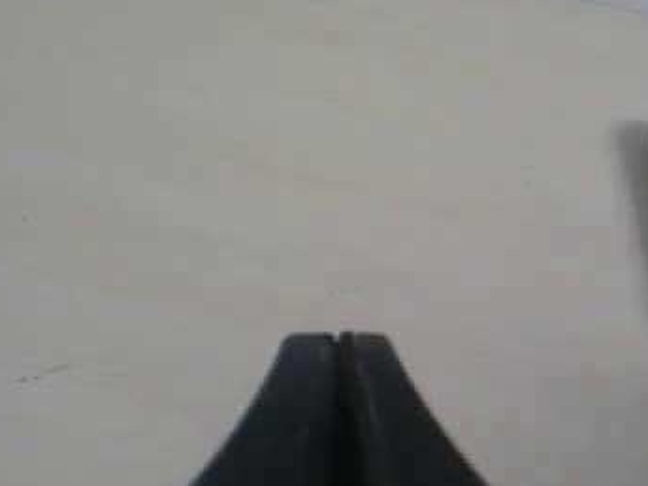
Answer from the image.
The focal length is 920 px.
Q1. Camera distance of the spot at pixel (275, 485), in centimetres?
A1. 8.3 centimeters

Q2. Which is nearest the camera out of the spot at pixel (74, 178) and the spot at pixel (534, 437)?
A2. the spot at pixel (534, 437)

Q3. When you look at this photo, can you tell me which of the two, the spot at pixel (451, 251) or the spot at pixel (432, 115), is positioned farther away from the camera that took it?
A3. the spot at pixel (432, 115)

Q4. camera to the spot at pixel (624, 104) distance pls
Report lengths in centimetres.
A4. 55.0 centimeters

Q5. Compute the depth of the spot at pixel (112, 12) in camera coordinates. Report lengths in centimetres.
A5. 52.4 centimeters

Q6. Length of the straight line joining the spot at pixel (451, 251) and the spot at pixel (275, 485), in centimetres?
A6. 34.4 centimeters

